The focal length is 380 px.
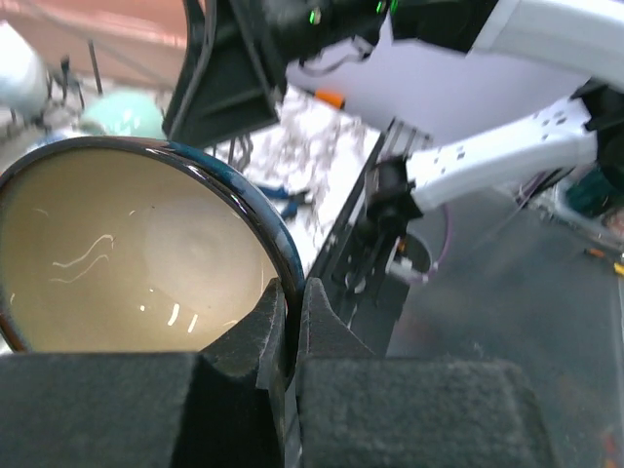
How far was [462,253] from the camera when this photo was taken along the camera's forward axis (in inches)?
25.23

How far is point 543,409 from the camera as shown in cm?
52.0

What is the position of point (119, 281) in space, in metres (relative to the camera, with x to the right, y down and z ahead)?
(-0.085, 0.018, 0.165)

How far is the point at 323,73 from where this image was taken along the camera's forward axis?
2.497 feet

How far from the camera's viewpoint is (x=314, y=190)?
631mm

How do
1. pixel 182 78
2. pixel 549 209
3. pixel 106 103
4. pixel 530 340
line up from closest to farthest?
pixel 182 78
pixel 106 103
pixel 530 340
pixel 549 209

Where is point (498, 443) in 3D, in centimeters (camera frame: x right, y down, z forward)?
(1.4, 1.6, 2.9)

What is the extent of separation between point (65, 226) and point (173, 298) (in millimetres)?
52

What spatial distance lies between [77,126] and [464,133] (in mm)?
654

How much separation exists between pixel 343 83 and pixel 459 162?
40.6 cm

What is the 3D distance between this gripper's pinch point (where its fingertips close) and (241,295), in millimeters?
29

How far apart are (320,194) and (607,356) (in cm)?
52.9

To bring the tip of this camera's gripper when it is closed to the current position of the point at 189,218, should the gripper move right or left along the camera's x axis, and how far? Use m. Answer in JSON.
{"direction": "left", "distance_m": 0.045}

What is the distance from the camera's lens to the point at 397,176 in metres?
0.482

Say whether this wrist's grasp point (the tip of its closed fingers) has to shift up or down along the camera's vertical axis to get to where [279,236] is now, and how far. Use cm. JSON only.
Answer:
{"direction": "up", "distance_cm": 2.0}

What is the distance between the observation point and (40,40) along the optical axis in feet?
1.848

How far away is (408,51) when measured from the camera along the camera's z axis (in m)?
0.676

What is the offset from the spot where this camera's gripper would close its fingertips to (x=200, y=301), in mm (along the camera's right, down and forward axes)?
(-44, 9, 21)

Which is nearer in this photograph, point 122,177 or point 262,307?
point 262,307

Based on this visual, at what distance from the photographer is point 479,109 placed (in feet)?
2.313

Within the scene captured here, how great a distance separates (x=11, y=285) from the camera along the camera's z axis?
0.143 meters

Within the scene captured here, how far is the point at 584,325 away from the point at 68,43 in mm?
930

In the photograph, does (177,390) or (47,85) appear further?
(47,85)

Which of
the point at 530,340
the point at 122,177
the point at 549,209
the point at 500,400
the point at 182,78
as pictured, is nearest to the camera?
the point at 500,400

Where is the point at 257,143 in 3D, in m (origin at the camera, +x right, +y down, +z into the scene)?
(-0.098, -0.162, 0.652)

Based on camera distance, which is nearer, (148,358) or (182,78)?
(148,358)

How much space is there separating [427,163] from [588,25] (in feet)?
0.662
